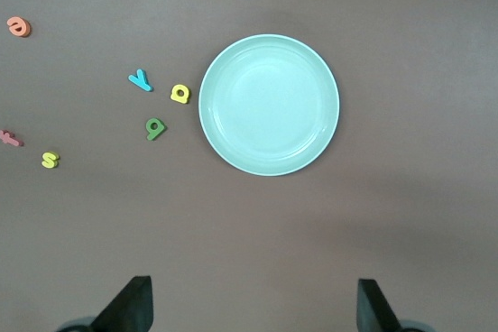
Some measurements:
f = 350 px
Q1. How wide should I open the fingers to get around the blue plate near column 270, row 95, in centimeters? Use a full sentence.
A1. The blue plate near column 270, row 95 measures 19.7 centimeters across.

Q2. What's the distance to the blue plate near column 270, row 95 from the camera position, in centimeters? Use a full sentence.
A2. From the lens, the blue plate near column 270, row 95 is about 50.9 centimeters away.

